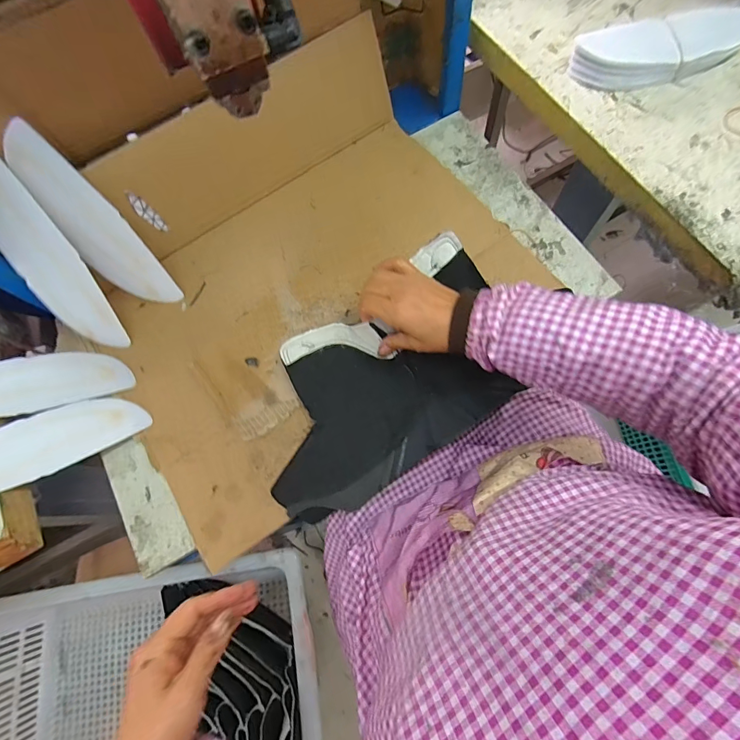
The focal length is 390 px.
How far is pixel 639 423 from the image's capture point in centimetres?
32.9

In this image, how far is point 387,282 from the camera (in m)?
0.401

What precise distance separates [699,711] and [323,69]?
0.681 meters

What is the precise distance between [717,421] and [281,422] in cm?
39.7

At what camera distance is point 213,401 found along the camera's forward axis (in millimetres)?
473

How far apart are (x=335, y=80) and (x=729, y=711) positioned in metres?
0.682

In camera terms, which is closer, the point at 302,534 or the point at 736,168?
the point at 736,168

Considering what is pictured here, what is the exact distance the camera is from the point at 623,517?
0.238 meters

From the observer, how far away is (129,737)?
27.2cm

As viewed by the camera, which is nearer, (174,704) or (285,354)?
(174,704)

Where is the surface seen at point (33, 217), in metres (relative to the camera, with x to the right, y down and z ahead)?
(-0.369, -0.167, 0.439)

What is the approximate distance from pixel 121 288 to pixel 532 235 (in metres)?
0.548

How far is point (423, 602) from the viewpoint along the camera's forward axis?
0.288 meters

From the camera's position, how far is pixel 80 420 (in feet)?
1.503

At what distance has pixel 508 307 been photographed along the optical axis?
357mm

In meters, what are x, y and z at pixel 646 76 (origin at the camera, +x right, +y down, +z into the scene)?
(0.343, -0.363, 0.471)

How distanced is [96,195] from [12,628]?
0.736 m

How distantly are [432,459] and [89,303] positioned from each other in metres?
0.486

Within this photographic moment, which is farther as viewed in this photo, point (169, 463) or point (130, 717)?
point (169, 463)

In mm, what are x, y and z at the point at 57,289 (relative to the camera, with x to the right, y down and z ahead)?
(-373, -96, 477)

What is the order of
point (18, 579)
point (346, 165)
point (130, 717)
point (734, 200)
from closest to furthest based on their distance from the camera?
point (130, 717)
point (734, 200)
point (346, 165)
point (18, 579)

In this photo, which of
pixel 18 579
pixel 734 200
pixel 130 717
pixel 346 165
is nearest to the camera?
pixel 130 717

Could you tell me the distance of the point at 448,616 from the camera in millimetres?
254
